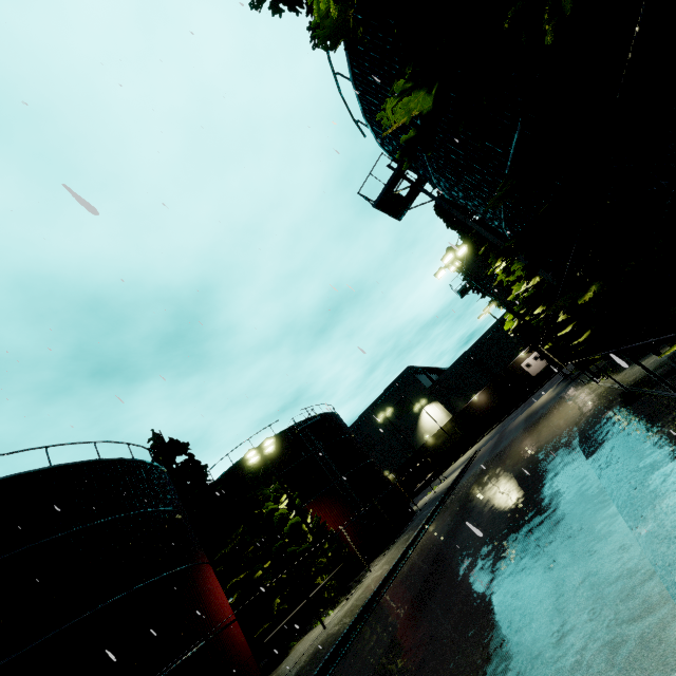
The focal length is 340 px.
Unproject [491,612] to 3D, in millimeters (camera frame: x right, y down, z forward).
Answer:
(2709, 4831, 5957)

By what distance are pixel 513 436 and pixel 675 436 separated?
2112 cm

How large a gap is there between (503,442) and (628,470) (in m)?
23.3

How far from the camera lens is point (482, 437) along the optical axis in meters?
51.4

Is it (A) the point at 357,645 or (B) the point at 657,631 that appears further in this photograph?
(A) the point at 357,645

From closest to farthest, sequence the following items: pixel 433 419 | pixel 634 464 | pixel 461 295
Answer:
pixel 634 464
pixel 461 295
pixel 433 419

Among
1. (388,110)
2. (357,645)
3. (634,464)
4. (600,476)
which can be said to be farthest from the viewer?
(357,645)

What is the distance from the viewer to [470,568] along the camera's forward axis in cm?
857

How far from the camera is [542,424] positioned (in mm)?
19812

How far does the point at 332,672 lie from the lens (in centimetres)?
993

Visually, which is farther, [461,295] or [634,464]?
[461,295]

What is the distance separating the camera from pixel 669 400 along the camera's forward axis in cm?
762

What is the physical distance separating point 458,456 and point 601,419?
46.7 metres

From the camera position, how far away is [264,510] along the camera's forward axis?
23109 mm

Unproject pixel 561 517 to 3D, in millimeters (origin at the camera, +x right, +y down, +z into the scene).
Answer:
(4686, 3755, 7090)

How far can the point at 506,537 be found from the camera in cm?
855

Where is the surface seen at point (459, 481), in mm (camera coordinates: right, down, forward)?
(9841, 11545, 27266)

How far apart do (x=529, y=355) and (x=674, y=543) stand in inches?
2192

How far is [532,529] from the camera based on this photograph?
767 cm

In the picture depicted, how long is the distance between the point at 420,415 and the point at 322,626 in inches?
1705

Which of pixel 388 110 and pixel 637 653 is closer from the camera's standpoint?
pixel 388 110

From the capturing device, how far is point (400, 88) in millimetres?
2457

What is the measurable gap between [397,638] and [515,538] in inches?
151
